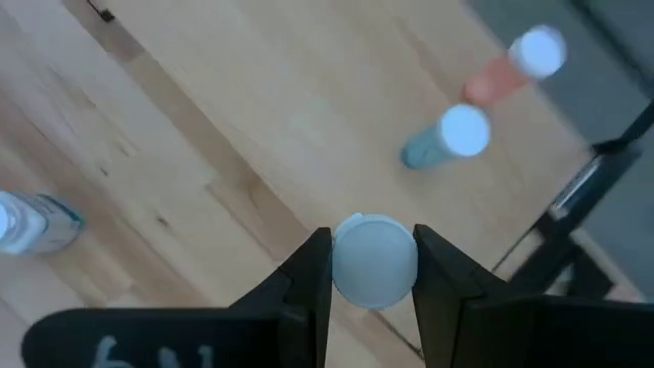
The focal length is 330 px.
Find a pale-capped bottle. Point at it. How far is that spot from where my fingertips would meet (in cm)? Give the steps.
Where the fingertips would meet: at (363, 243), depth ≈ 10.9 cm
Pale-capped bottle: at (375, 260), depth ≈ 9.3 cm
Ahead = object depth - fingertip depth = 9.3 - 10.9 = -1.6 cm
Right of the fingertips ≈ 0.2 cm
Down from the fingertips ≈ 0.2 cm
Straight-line distance = √(ahead² + right² + down²) = √((-1.6)² + 0.2² + 0.2²) = 1.6 cm
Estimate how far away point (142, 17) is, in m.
0.206
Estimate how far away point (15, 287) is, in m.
0.303
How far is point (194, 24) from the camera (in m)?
0.211
